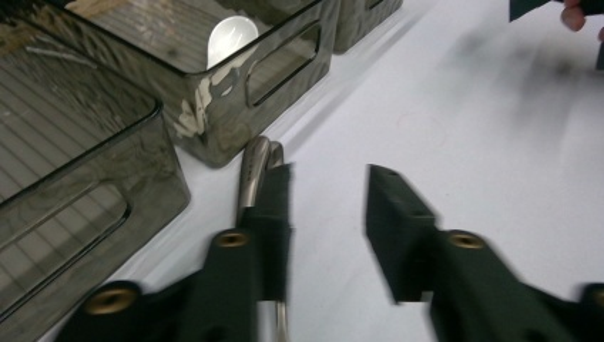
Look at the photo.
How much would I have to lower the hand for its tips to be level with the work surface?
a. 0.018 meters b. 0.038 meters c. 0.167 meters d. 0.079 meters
d
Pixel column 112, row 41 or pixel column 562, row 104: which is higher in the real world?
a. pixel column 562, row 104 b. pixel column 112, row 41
b
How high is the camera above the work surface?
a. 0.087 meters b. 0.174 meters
b
